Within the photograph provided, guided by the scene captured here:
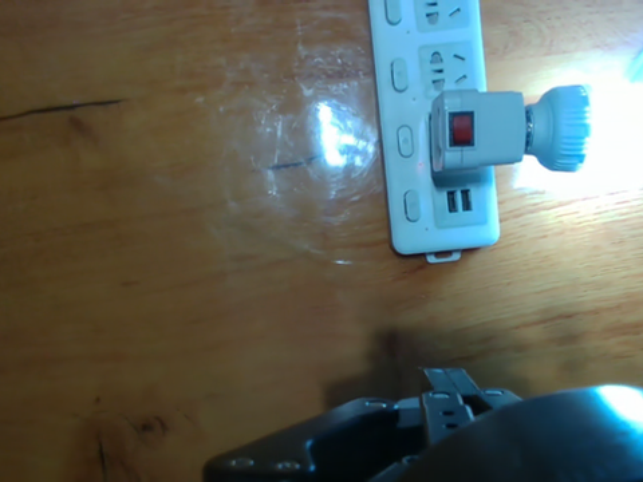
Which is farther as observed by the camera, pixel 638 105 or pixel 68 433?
pixel 68 433

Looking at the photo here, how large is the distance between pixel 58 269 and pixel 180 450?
15.4 centimetres

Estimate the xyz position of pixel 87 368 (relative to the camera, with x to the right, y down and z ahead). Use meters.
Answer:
(-0.166, 0.091, 0.437)

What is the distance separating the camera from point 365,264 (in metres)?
0.425

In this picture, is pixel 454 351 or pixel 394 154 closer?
pixel 394 154

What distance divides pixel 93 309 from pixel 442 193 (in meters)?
0.257

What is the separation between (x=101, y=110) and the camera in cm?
43.0

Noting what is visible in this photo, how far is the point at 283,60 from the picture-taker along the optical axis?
423 millimetres

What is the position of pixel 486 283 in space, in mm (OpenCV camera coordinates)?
(116, 30, 421)

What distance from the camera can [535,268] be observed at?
0.419 meters

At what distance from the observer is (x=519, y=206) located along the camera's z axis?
41.8cm

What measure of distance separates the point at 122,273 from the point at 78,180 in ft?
0.238

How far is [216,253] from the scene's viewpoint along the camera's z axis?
1.410 ft

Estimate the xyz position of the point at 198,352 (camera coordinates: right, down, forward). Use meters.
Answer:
(-0.087, 0.079, 0.433)

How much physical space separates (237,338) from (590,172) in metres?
0.272

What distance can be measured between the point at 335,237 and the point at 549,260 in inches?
5.92

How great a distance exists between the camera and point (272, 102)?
42.4 centimetres

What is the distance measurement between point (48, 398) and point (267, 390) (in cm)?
15.5

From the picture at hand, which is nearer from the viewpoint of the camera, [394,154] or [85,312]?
[394,154]

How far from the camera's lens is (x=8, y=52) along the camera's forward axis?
43.2 cm

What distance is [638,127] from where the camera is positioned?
412 millimetres
